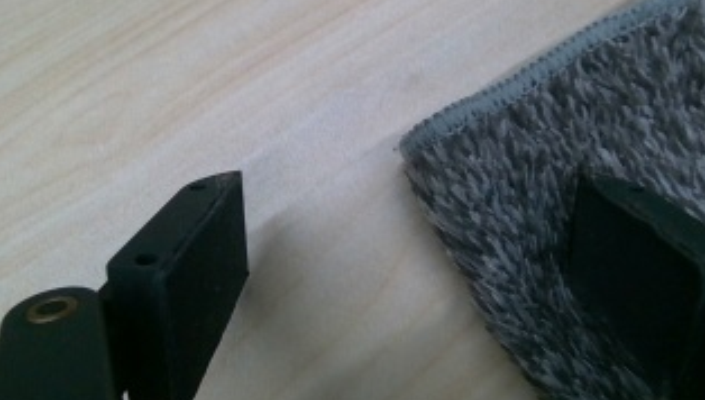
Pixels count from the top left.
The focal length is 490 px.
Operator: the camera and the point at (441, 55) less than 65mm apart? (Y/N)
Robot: N
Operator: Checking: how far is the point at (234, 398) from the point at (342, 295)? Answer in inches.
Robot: about 1.2in
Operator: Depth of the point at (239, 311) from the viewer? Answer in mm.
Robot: about 109mm
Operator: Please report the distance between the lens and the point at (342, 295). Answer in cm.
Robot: about 10.8cm
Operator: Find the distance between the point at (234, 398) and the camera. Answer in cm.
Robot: about 10.5cm
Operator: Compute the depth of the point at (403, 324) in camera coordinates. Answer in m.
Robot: about 0.105m
